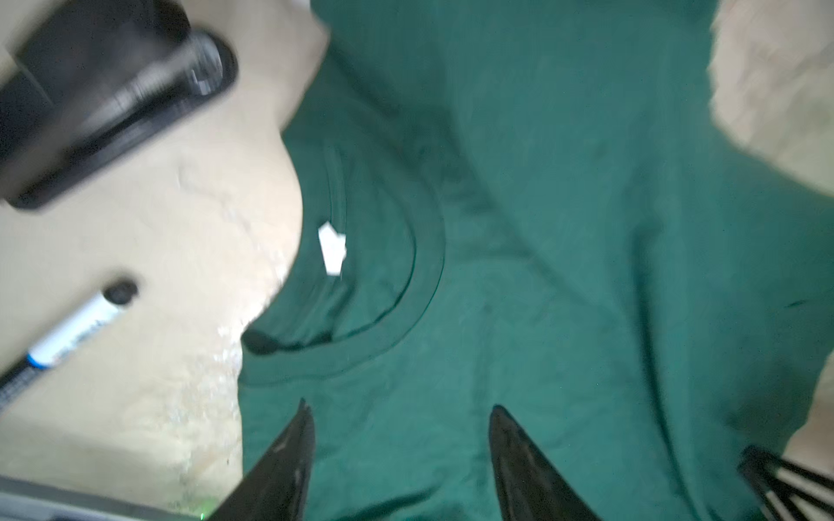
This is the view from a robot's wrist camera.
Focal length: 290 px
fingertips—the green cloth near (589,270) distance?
~228 mm
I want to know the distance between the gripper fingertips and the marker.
~202 mm
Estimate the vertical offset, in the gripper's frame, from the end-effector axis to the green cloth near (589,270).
down 37 mm
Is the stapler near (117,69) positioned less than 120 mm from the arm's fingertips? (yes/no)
no
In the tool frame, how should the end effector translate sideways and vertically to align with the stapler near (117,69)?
left 125 mm and up 98 mm
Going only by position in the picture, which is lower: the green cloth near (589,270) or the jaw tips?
the jaw tips
